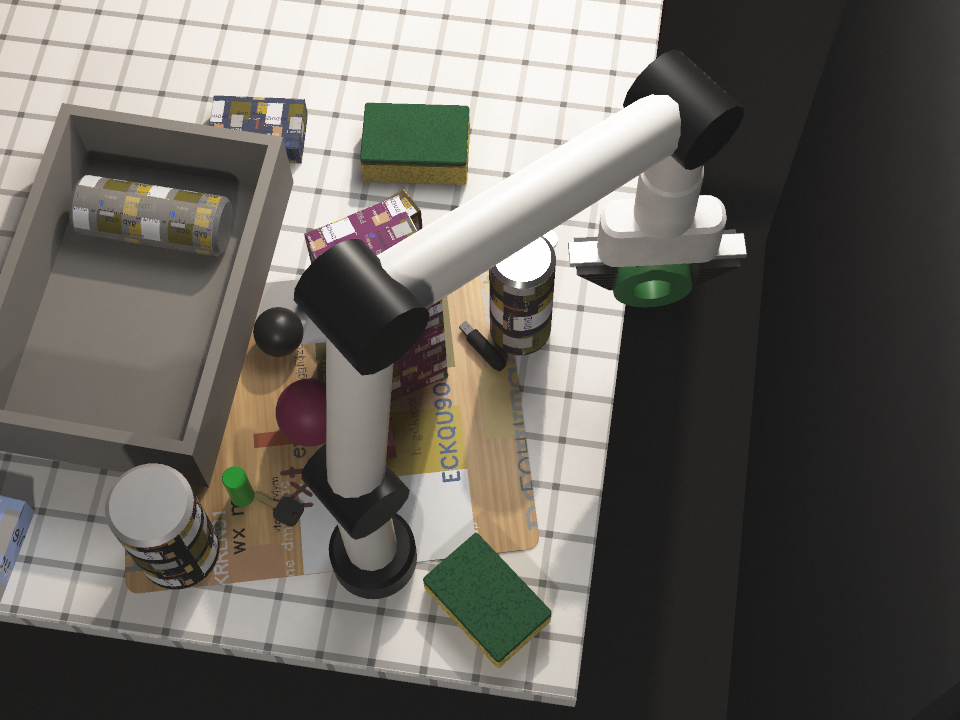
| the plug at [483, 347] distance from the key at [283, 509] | 0.2 m |
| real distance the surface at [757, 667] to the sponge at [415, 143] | 0.8 m |
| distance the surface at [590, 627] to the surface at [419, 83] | 0.9 m |
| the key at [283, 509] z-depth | 1.2 m |
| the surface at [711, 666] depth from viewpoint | 2.0 m |
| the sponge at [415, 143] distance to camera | 1.3 m |
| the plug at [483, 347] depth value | 1.3 m |
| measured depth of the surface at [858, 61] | 1.6 m |
